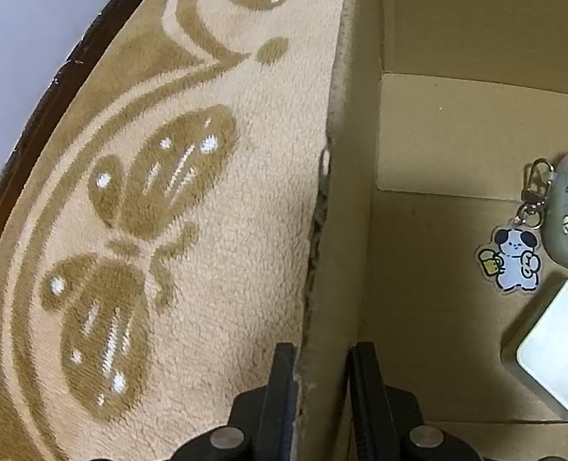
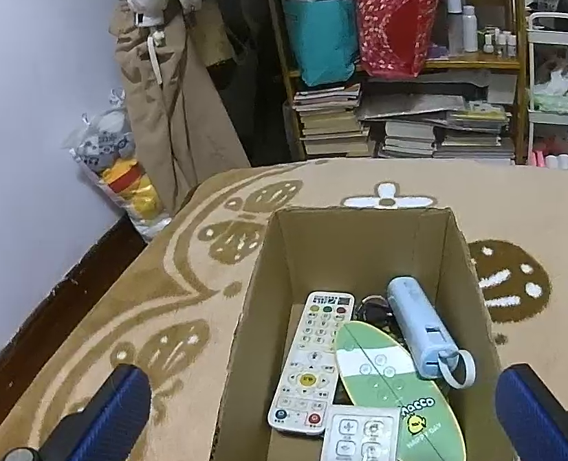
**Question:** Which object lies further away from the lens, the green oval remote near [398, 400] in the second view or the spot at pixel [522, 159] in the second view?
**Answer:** The spot at pixel [522, 159] in the second view is farther.

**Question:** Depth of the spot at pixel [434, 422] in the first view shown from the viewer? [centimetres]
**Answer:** Roughly 15.1 cm.

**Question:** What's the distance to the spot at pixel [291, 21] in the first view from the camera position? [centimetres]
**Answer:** Maybe 26.8 cm.

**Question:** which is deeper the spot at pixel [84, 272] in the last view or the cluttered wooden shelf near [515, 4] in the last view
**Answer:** The spot at pixel [84, 272] in the last view is more distant.

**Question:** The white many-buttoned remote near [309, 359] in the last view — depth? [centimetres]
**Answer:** I'd estimate 31.1 cm.

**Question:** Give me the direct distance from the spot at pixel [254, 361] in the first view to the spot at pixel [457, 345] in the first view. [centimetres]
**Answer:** The distance is about 9.1 cm.

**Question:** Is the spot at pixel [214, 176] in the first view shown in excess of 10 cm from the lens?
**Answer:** Yes.

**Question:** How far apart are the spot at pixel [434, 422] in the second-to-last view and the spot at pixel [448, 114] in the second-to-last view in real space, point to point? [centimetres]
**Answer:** They're about 14.3 cm apart.

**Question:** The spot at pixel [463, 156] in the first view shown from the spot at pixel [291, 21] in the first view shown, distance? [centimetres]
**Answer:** Estimated: 15.8 cm.

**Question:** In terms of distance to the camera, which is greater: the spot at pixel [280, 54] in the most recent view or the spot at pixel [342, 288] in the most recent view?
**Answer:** The more distant is the spot at pixel [280, 54] in the most recent view.

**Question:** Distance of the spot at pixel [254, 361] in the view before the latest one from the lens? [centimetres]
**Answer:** About 19.0 cm.

